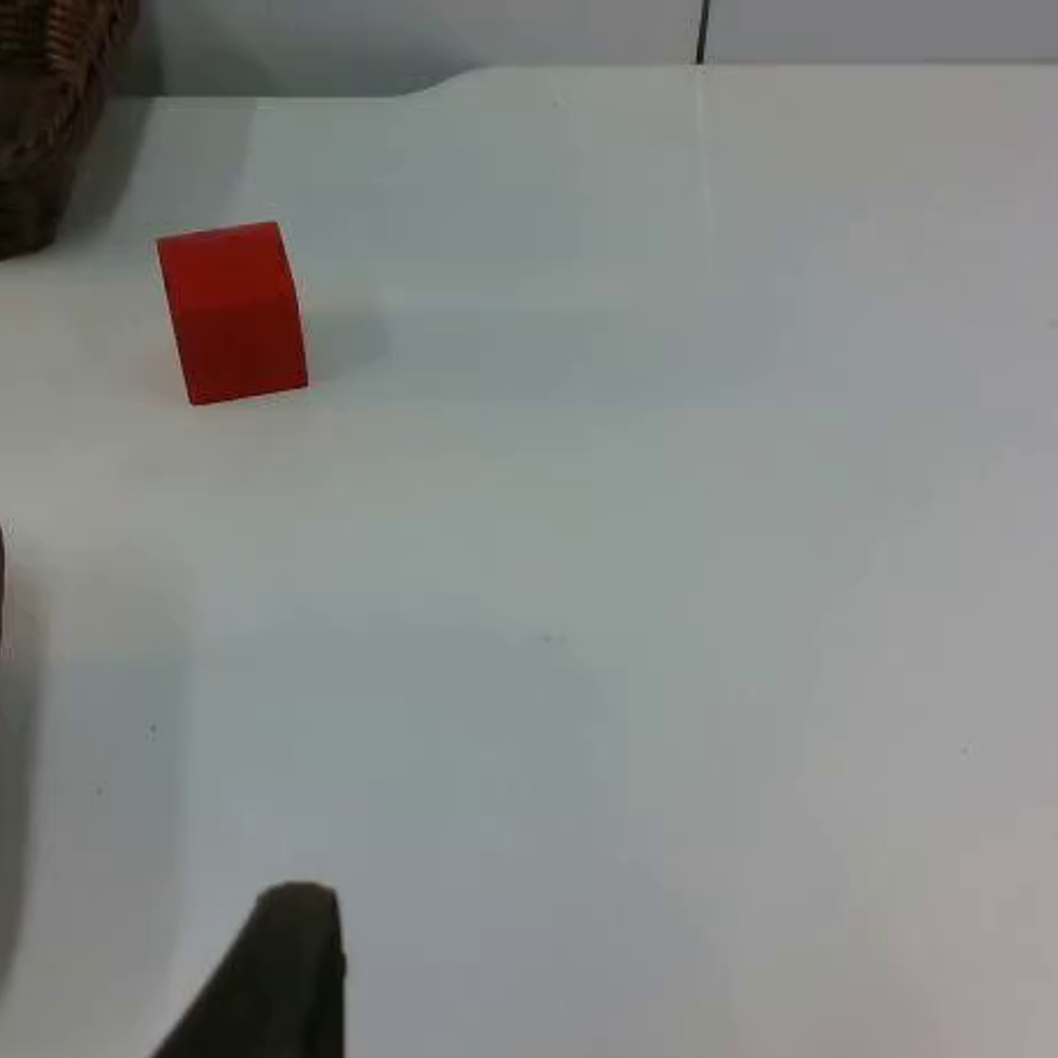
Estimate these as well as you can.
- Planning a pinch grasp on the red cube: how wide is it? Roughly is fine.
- 0.05 metres
